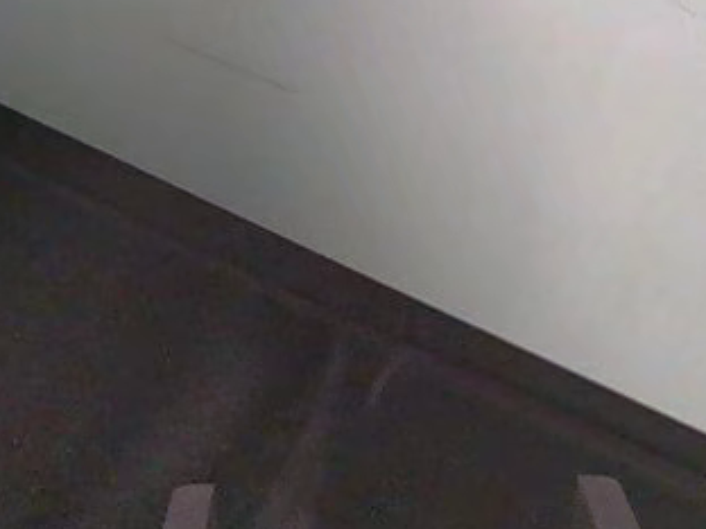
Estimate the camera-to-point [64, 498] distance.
approx. 27.4 cm
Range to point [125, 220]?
approx. 39.8 cm
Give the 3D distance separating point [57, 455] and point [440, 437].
approx. 14.1 cm
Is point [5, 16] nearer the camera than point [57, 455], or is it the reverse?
point [57, 455]
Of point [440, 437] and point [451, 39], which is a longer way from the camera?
point [451, 39]
